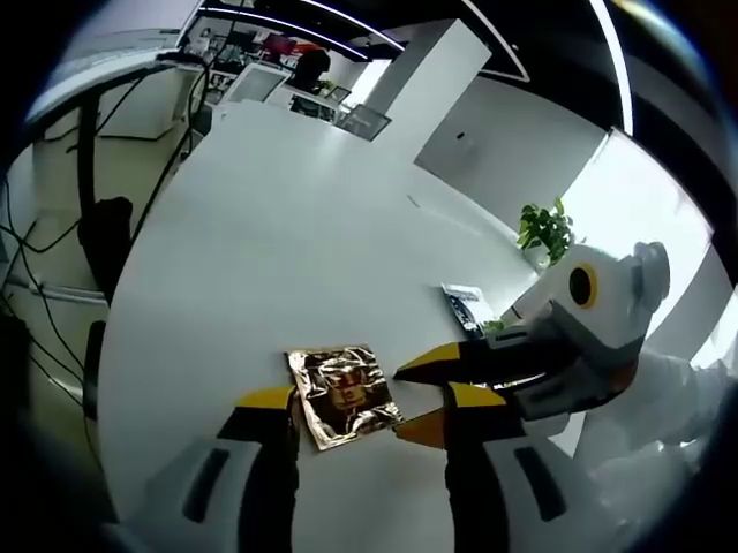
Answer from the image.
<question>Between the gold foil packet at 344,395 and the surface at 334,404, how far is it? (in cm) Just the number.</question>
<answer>0.9</answer>
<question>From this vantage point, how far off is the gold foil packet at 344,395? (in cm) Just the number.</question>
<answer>13.4</answer>
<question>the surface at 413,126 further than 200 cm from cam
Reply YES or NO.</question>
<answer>YES</answer>
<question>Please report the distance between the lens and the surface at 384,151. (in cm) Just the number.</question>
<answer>92.4</answer>
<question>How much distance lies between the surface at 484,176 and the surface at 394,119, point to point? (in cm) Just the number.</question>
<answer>133.5</answer>
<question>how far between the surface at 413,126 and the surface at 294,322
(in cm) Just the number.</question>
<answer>306.5</answer>
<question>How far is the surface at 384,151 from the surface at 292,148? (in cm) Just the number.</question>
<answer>62.5</answer>
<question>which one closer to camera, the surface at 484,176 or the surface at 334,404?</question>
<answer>surface at 334,404</answer>
